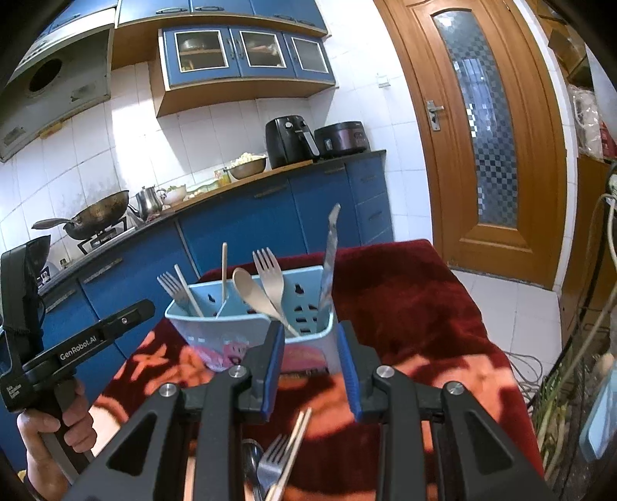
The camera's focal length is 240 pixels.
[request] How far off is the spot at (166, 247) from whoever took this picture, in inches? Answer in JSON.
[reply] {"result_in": 25.0}
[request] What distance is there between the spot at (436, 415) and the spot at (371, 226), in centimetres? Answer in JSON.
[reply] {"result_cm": 136.2}
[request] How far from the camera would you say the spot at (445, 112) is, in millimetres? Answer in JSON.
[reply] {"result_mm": 907}
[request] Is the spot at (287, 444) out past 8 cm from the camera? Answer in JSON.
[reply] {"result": true}
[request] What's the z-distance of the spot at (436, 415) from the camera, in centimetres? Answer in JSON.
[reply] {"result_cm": 6.3}
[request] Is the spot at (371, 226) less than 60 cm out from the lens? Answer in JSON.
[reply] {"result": false}
